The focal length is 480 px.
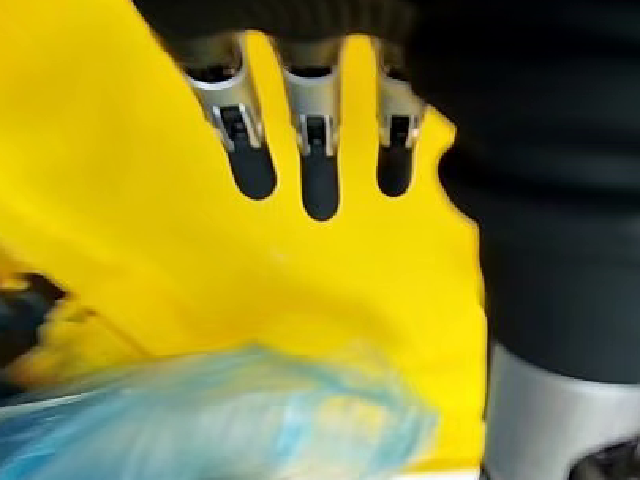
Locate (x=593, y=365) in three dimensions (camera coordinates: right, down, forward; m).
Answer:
(0.052, 0.023, 0.084)

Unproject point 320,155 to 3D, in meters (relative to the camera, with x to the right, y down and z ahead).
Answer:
(0.001, -0.028, 0.165)

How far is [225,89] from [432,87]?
7.8 cm

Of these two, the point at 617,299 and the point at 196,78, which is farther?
the point at 196,78

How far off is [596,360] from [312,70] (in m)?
0.095

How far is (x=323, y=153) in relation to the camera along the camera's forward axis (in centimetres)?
16.4

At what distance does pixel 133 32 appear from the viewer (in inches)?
9.06

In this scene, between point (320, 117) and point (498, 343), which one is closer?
point (498, 343)

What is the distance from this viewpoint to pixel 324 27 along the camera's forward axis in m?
0.079

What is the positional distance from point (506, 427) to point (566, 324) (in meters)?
0.038

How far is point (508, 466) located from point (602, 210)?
74mm

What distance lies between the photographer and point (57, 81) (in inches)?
9.38

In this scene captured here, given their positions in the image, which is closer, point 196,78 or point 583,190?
point 583,190

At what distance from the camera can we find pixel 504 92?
61mm

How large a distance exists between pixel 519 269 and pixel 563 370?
2.9cm

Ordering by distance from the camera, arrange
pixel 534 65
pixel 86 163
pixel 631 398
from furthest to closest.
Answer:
1. pixel 86 163
2. pixel 631 398
3. pixel 534 65

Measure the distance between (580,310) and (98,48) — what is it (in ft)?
0.758

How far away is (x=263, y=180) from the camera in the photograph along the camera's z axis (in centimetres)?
17.8

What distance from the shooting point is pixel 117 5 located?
0.228 metres

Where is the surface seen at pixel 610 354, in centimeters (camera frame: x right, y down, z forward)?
(5.4, 2.1, 8.1)

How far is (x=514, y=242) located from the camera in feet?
0.225

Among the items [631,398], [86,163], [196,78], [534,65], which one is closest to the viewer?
[534,65]

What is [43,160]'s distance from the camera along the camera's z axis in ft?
0.808
